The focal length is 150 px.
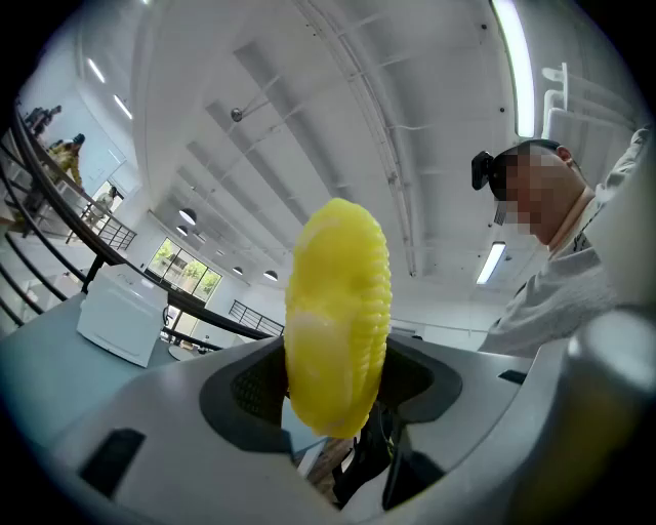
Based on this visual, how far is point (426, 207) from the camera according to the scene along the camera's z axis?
2.237 m

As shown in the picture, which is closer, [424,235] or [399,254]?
[424,235]

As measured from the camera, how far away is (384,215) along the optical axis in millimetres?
2906

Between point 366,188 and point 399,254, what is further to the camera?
point 399,254

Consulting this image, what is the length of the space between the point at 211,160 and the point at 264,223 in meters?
2.362

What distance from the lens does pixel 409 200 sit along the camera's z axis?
7.062ft

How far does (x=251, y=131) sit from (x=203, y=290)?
7032 millimetres

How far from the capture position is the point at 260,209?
14.135ft

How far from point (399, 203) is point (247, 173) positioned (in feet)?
11.175

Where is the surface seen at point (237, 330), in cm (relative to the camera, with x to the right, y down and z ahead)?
(-68.2, 51.4, 98.6)

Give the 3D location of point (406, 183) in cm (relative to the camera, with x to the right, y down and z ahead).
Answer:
(109.1, -111.6, 194.9)

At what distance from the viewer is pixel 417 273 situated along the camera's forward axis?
145.64 inches

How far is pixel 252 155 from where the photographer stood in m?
2.661

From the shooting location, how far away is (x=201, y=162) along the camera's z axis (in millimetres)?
2864

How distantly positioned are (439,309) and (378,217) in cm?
284.2

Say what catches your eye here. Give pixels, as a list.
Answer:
- corn cob (338, 318)

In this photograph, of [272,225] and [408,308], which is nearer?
[408,308]

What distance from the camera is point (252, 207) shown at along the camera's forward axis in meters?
4.212
